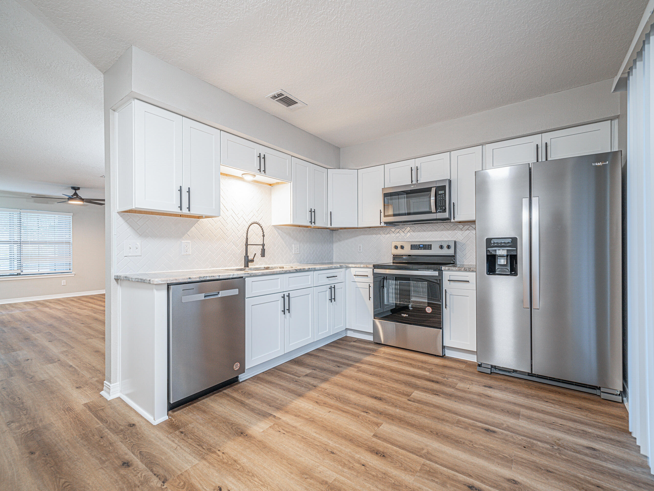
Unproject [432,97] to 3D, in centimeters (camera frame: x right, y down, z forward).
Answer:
(101, -142, 293)

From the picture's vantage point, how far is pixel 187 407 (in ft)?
7.11

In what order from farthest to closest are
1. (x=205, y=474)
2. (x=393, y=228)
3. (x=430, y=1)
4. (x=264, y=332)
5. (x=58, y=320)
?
(x=58, y=320), (x=393, y=228), (x=264, y=332), (x=430, y=1), (x=205, y=474)

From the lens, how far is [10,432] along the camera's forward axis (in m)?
1.86

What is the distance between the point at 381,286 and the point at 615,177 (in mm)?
2213

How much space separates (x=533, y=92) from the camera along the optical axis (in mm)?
2877

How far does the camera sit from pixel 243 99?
2.89m

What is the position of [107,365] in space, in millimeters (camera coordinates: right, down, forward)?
(-1774, 962, 2392)

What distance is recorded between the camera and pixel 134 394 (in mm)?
2149

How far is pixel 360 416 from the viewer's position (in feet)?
6.73

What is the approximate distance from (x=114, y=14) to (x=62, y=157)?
13.3ft

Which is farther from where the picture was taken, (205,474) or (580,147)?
(580,147)

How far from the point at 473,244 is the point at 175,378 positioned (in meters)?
3.20

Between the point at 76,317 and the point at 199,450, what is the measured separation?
521cm

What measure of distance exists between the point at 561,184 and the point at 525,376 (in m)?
1.65

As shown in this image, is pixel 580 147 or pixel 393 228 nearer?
pixel 580 147

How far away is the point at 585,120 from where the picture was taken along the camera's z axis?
274cm

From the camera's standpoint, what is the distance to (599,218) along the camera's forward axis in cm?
234

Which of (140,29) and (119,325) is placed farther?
(119,325)

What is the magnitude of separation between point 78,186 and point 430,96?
25.1 feet

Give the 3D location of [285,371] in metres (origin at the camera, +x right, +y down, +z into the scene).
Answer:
(-0.39, 1.18, 2.84)

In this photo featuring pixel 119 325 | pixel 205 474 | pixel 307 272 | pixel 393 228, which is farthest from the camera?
pixel 393 228

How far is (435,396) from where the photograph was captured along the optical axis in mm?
2353
